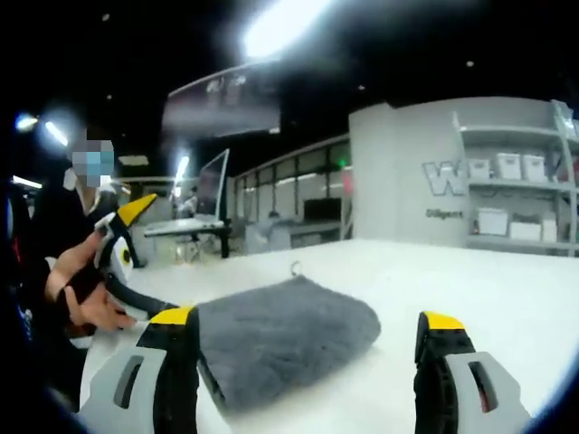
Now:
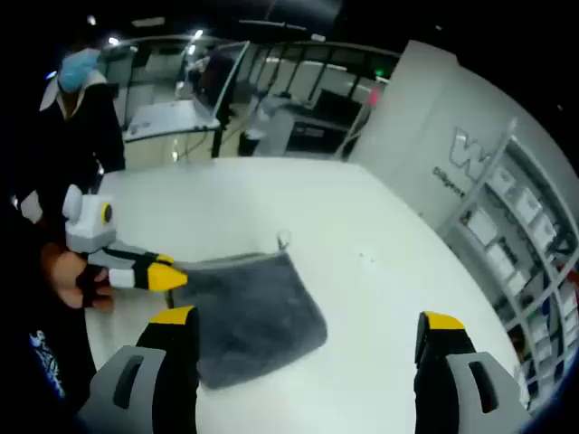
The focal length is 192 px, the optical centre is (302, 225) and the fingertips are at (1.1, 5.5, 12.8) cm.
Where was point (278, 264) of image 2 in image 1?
[296, 283]
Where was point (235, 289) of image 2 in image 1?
[254, 304]
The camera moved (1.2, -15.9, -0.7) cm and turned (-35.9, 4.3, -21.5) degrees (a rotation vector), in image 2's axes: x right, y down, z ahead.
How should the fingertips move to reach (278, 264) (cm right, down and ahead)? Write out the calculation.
In image 1: (296, 283)
Lens distortion: small
With the camera's turn undone = (296, 283) rotated by (35.9, -4.3, 21.5) degrees = (283, 152)
Disparity in y = 152 - 264 = -112 px
Pixels from centre = 152 - 225 = -73 px
Depth = (focal length * move down - pixels from centre * move ahead) / disparity = (192 * (-15.9) - (-73) * (-0.7)) / (-112) = (-3052.8 - 51.1) / (-112) = -3103.9 / (-112) = 27.7 cm
Right of the camera = (x - centre x) * depth / focal length = (278 - 302) * 27.7 / 192 = -3.5 cm
Down from the camera = (y - centre y) * depth / focal length = (264 - 225) * 27.7 / 192 = 5.6 cm
Offset = (right, down, depth) - fingertips = (-3.5, 5.6, 27.7) - (1.1, 5.5, 12.8) = (-4.6, 0.1, 14.9) cm
Between the fingers? no
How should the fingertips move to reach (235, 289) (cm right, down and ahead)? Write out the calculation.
In image 1: (254, 304)
Lens distortion: small
With the camera's turn undone = (254, 304) rotated by (35.9, -4.3, 21.5) degrees = (237, 156)
Disparity in y = 156 - 289 = -133 px
Pixels from centre = 156 - 225 = -69 px
Depth = (focal length * move down - pixels from centre * move ahead) / disparity = (192 * (-15.9) - (-69) * (-0.7)) / (-133) = (-3052.8 - 48.3) / (-133) = -3101.1 / (-133) = 23.3 cm
Right of the camera ~ -8.8 cm
Down from the camera ~ 8.5 cm
Offset = (right, down, depth) - fingertips = (-8.8, 8.5, 23.3) - (1.1, 5.5, 12.8) = (-9.9, 3.0, 10.5) cm
Between the fingers? no
